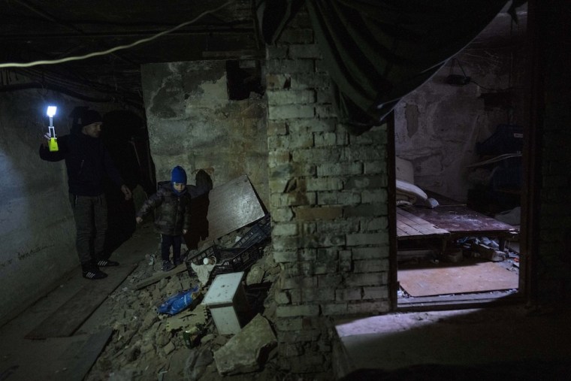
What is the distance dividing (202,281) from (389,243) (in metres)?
2.65

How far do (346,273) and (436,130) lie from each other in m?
5.65

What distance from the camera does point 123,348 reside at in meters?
3.31

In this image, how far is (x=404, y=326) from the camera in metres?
2.36

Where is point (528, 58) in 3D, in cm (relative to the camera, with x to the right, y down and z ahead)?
(190, -103, 236)

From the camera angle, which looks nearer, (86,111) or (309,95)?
(309,95)

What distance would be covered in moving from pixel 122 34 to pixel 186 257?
3.28 meters

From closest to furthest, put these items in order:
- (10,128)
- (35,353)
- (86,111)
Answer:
(35,353) < (10,128) < (86,111)

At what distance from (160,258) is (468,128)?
7020 millimetres

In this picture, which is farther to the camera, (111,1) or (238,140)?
(238,140)

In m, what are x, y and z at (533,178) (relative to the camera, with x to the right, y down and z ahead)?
(1.98, -0.10, 2.41)

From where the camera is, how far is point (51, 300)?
171 inches

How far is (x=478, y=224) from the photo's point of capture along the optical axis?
416 cm

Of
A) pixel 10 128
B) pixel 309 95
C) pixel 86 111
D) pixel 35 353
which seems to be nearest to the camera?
pixel 309 95

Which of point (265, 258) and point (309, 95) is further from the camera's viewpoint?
point (265, 258)

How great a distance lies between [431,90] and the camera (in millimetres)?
6727

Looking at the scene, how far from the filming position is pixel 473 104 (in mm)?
6742

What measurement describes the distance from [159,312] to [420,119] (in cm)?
637

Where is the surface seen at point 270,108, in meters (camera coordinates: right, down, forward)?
(-0.11, -0.62, 2.28)

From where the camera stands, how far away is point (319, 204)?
2.40 meters

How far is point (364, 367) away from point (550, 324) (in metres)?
1.55

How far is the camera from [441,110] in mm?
6785

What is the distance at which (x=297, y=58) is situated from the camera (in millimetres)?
2250
